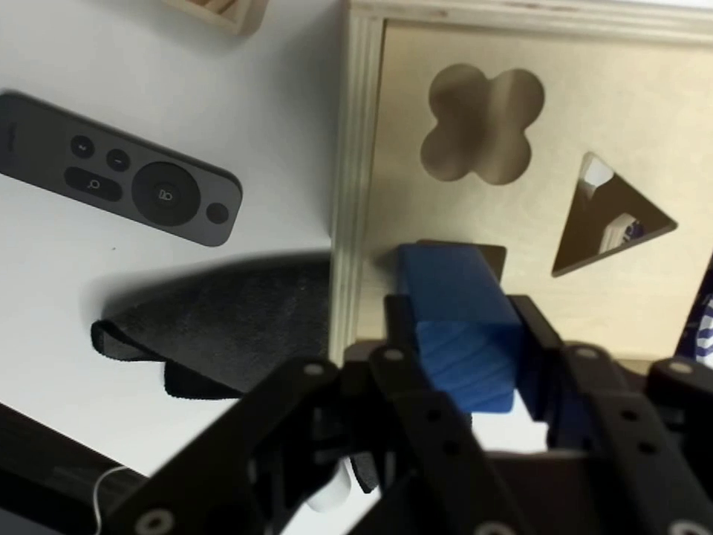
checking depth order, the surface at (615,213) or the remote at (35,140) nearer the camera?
That's the surface at (615,213).

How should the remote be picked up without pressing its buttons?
Grip it by its long side edges and keep clear of the buttons on its face.

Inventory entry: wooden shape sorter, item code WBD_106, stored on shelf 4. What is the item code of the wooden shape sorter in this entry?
WBD_106

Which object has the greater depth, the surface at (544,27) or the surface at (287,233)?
It would be the surface at (287,233).

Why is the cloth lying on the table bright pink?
The cloth isn't pink; it is dark grey or black.

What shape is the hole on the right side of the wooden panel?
It is a triangle.

